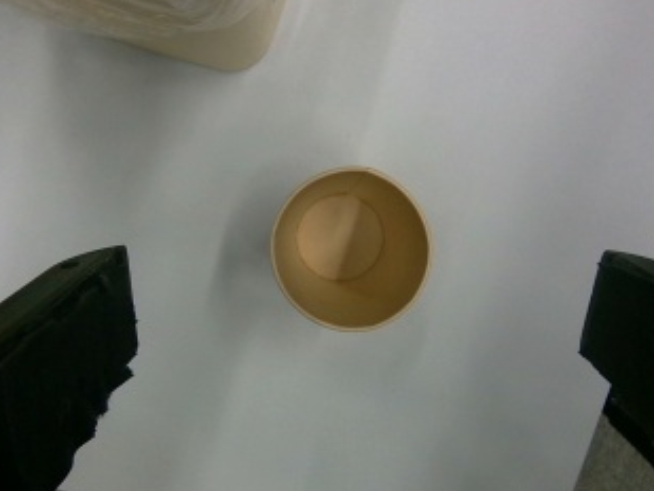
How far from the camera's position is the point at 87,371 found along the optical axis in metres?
0.074

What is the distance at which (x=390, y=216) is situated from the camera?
0.844 ft

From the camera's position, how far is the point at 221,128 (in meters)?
0.278

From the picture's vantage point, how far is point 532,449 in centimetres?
30.9

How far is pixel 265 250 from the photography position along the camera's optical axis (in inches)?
11.29

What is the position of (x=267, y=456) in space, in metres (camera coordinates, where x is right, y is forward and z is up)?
(-0.039, 0.301, -0.139)

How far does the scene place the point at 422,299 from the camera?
0.294 metres

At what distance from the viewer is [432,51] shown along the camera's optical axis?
0.914 ft

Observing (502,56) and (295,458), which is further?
(295,458)

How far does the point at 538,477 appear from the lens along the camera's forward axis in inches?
12.26

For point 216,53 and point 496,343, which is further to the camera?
point 496,343

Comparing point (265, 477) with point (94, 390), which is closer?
point (94, 390)

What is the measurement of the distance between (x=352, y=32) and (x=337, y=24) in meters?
0.010

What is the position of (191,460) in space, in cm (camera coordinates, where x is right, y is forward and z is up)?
(-9.0, 29.9, -14.2)

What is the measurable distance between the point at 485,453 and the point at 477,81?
0.241 metres

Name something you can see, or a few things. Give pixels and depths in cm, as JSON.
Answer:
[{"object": "bin", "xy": [174, 26], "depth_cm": 18.4}, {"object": "cup", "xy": [352, 248], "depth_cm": 28.5}]

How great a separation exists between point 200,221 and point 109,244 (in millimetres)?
59

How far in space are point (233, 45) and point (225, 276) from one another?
13.4cm
